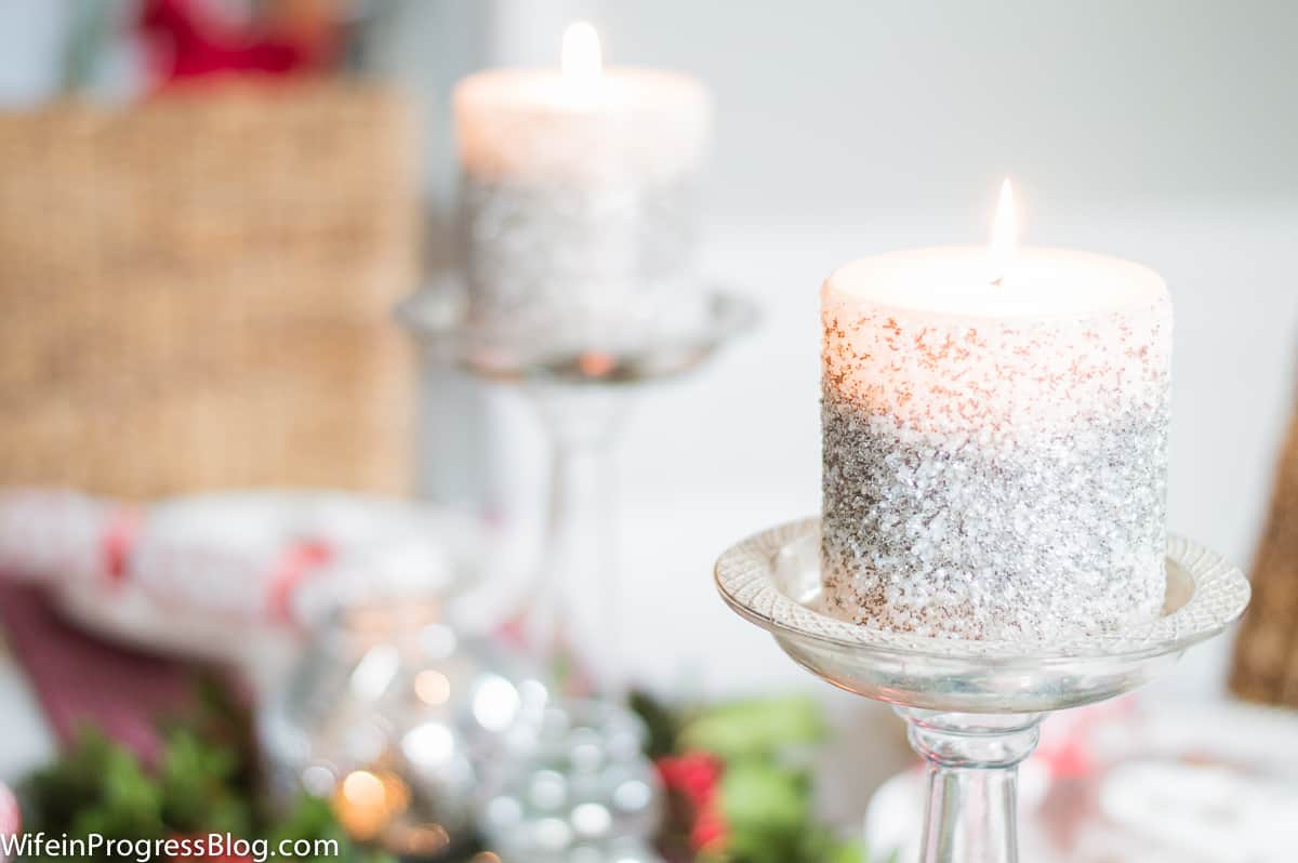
In this image, the depth of the candle flame @ (1004, 234) is roughly 19 in.
Looking through the camera, the surface at (646, 327) is about 26 in away.
The distance between the lens and the surface at (643, 208) is 26 in.
The camera is separated from the surface at (963, 447) by 18 in.
